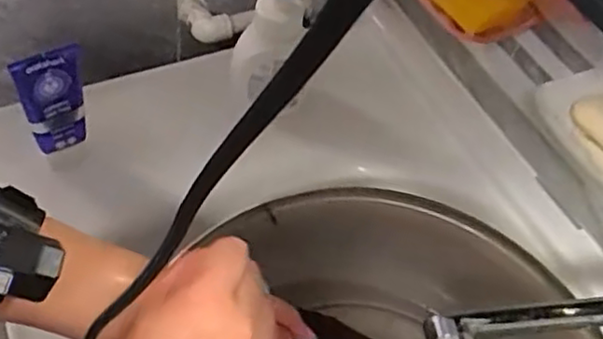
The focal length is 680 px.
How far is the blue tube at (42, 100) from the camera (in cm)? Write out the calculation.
Edge pixels: (40, 53), (73, 147)
True size ≈ 8.9 cm
Size in the image = √((73 − 40)² + (147 − 53)²) = 100 px
Depth = focal length × true size / size in the image = 680 × 8.9 / 100 = 60.5 cm
